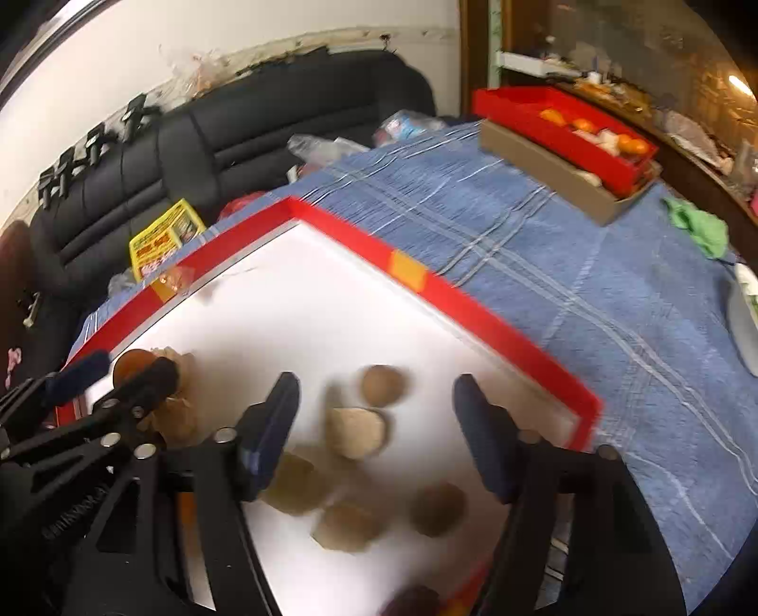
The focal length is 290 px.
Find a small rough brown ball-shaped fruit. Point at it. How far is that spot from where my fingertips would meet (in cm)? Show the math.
Where the fingertips would meet: at (377, 389), depth: about 12.9 cm
Small rough brown ball-shaped fruit: at (383, 384), depth: about 14.3 cm
Forward = object depth - fingertip depth = 14.3 - 12.9 = 1.4 cm
Right of the fingertips: about 0.3 cm
Down from the fingertips: about 0.1 cm
Straight-line distance = sqrt(forward^2 + right^2 + down^2) = sqrt(1.4^2 + 0.3^2 + 0.1^2) = 1.4 cm
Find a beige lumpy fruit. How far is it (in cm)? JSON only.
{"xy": [298, 488], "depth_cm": 9.8}
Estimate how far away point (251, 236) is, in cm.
21.5
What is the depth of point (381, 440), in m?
0.120
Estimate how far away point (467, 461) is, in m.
0.122
